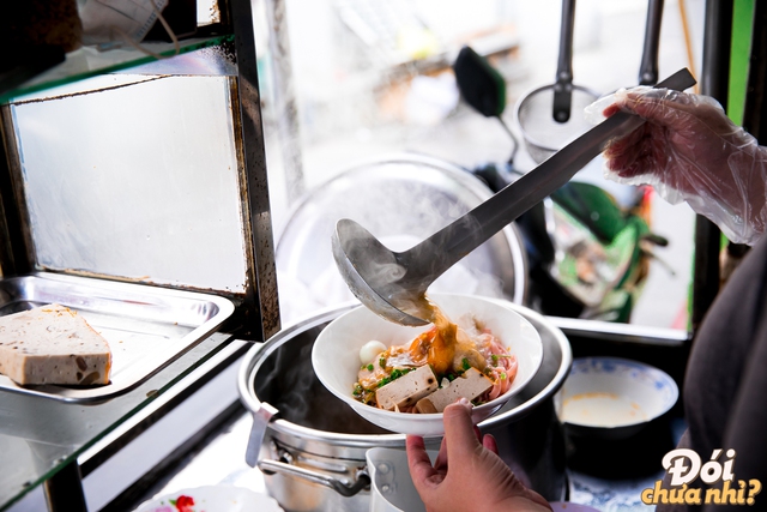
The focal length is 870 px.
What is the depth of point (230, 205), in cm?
75.0
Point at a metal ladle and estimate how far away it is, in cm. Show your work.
Pixel: (469, 230)
Edges: (354, 291), (692, 83)
Apparent span = √((692 − 354)² + (291 − 83)²) = 397 px
True span ≈ 36.1 cm
Depth = focal length × true span ÷ apparent span = 870 × 36.1 ÷ 397 = 79.1 cm
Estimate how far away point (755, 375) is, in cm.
54.6
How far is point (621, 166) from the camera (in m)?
1.00
